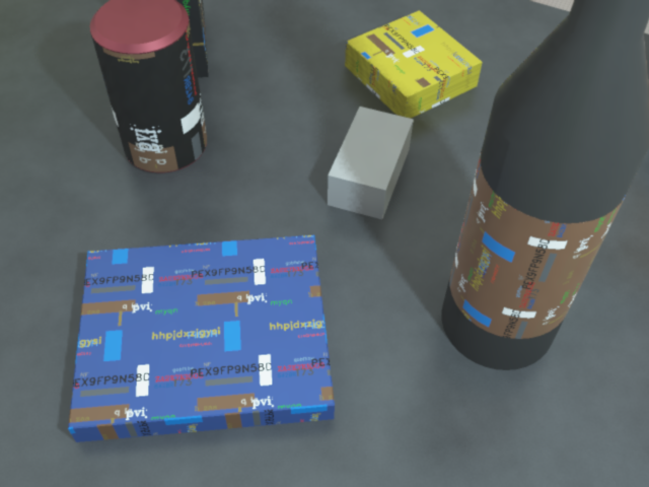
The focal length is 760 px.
Distance from camera: which is greater, the box @ (201, 339) or the point at (508, 236)?
Options: the box @ (201, 339) | the point at (508, 236)
Answer:
the box @ (201, 339)
What's the z-distance of the block @ (369, 162) from the camera?
Options: 30.7 in | 15.4 in | 43.3 in | 21.8 in
Answer:
21.8 in
How far away from the viewer does the can @ (151, 81) sit?
Options: 20.2 in | 37.4 in
Answer:
20.2 in
